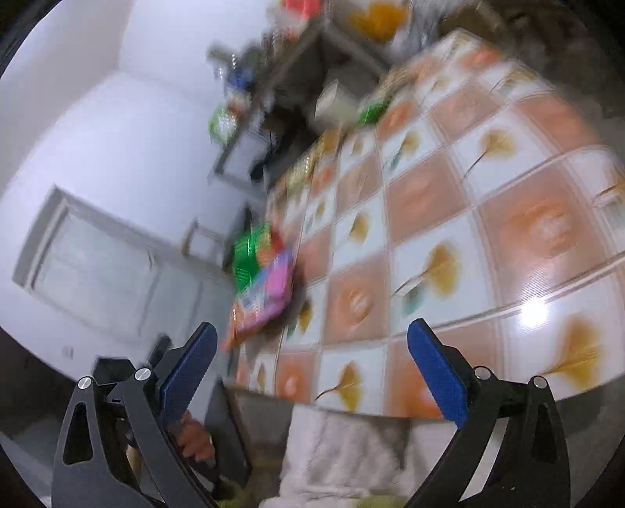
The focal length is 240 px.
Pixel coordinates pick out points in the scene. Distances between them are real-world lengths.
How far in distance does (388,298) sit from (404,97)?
344 millimetres

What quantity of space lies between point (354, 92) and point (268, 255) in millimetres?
1330

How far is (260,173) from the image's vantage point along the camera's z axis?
5.017 feet

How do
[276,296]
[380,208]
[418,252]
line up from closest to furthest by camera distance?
[418,252] → [380,208] → [276,296]

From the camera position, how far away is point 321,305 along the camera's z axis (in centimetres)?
29.3

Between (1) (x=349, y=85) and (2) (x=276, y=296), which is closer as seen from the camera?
(2) (x=276, y=296)

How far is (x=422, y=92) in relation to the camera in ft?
0.933

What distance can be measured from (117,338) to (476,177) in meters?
2.162

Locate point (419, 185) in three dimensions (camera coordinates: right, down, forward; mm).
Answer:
(117, -78, 230)

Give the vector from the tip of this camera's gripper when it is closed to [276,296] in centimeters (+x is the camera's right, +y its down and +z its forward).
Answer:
(-4.7, 1.5, 19.1)

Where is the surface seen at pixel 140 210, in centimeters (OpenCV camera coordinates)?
(-134.1, -37.7, 152.5)

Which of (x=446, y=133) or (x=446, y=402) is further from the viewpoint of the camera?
(x=446, y=133)

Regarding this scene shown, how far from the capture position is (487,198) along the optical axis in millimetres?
153

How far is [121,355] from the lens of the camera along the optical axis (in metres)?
1.335

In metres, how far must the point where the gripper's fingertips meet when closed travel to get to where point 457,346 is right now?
0.102

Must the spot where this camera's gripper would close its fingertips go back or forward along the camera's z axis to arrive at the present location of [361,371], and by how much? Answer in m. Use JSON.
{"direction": "forward", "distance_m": 0.067}

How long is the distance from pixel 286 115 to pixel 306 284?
78.04 inches

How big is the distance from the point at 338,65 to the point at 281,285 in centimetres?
170.2

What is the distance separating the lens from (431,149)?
23.2 cm

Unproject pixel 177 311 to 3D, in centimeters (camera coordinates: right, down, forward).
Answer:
(-110.1, 43.5, 174.2)

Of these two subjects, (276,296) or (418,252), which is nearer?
(418,252)

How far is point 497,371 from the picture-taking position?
0.332 ft

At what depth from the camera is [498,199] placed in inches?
5.64

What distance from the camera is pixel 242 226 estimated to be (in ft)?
4.430

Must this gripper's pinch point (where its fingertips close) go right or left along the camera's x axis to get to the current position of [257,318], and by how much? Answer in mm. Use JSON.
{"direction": "left", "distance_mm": 81}

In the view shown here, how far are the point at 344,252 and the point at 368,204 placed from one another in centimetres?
6.9

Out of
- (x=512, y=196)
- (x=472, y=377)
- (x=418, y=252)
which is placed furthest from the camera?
(x=418, y=252)
